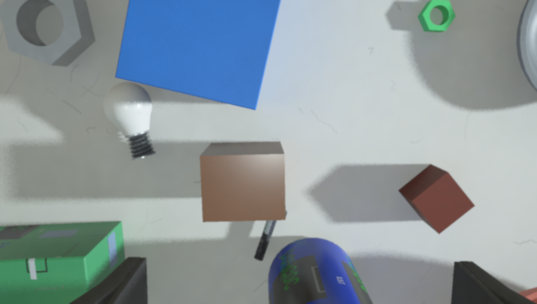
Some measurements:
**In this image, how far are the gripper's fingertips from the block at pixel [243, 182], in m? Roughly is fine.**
0.08

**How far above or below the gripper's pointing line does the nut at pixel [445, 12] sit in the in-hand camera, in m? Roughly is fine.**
up by 0.10

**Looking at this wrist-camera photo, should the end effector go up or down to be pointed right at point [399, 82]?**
up

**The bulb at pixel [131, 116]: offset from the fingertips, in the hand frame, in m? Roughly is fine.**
left by 0.08, then up by 0.05, then forward by 0.10

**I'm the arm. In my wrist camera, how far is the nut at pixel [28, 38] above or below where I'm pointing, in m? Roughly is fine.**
up by 0.09

